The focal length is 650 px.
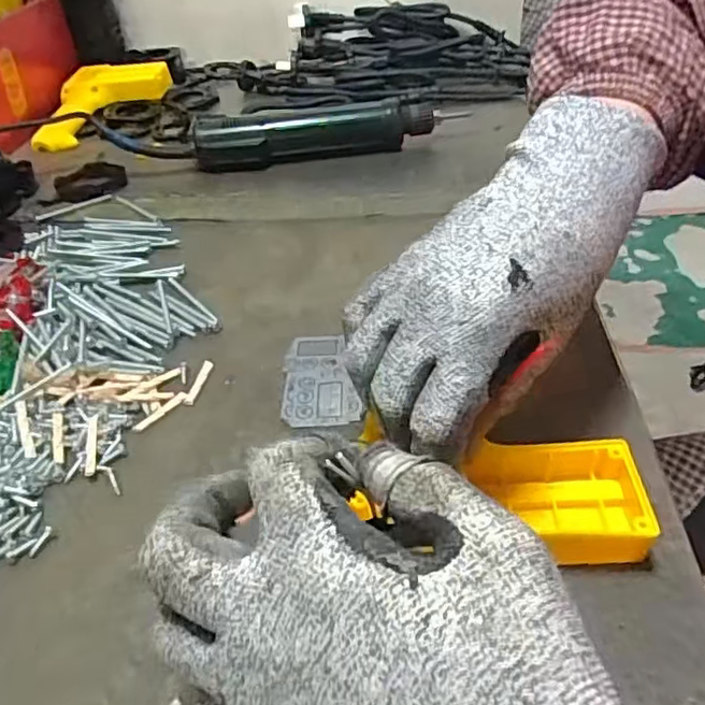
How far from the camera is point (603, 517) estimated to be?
0.915 ft

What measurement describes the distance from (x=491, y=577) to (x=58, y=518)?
0.696 feet

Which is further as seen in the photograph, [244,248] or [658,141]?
[244,248]

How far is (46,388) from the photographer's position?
34.3cm

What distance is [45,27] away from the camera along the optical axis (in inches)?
25.89

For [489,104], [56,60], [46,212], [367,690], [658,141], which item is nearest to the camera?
[367,690]

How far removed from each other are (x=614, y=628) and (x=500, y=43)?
0.645 meters

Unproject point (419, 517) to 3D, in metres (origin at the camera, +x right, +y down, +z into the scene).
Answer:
(0.019, 0.047, 0.194)

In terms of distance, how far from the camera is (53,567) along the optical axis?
0.283 metres

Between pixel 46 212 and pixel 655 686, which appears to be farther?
pixel 46 212

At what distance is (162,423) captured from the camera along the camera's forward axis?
0.339 metres

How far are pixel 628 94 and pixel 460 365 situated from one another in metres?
0.144

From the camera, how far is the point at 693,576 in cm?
25.8

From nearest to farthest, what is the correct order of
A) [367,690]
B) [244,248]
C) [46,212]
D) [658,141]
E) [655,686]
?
1. [367,690]
2. [655,686]
3. [658,141]
4. [244,248]
5. [46,212]

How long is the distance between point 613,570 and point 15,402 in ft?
0.946

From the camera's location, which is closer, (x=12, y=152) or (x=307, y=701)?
(x=307, y=701)

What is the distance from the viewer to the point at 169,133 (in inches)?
23.76

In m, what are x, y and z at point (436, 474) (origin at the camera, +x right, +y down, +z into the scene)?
(0.025, 0.036, 0.200)

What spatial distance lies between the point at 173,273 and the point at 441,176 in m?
0.250

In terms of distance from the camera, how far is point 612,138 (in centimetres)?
25.4

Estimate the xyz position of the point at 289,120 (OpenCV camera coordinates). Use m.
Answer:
(-0.055, -0.205, 0.549)

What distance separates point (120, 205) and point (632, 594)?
0.445m

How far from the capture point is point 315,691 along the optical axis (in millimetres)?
165
